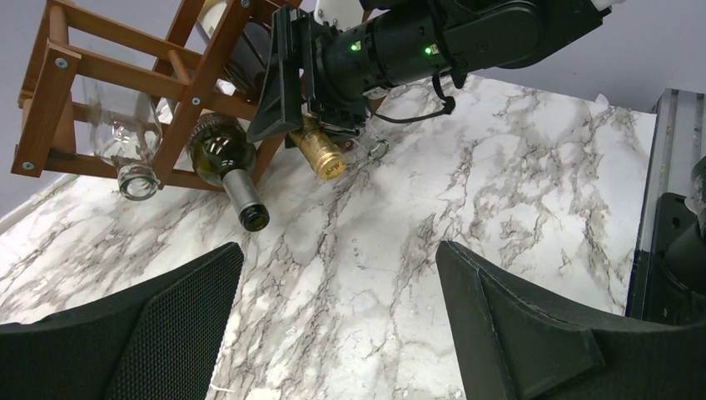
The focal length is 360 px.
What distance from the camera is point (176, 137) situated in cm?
37.1

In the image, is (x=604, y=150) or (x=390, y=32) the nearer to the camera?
(x=390, y=32)

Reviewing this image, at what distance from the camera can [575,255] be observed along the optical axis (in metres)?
0.380

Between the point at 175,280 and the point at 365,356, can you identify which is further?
the point at 365,356

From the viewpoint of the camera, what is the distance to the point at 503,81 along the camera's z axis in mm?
624

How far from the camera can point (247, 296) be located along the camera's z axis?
38.7 centimetres

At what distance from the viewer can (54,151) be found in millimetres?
330

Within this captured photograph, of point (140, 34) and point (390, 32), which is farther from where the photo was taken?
point (140, 34)

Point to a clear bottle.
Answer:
[126,134]

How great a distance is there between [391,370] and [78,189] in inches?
19.89

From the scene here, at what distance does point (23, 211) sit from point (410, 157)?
0.546m

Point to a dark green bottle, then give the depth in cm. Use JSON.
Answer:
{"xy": [225, 159], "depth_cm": 38.8}

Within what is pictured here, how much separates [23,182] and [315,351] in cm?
50.0

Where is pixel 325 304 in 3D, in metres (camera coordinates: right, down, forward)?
(-0.031, 0.104, 0.373)

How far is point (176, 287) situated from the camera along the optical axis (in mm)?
95

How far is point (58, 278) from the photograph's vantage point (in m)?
0.424

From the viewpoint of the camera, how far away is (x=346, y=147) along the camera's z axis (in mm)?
463

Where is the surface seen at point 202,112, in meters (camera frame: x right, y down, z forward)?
(-0.168, -0.101, 0.393)

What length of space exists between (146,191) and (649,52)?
2.145ft
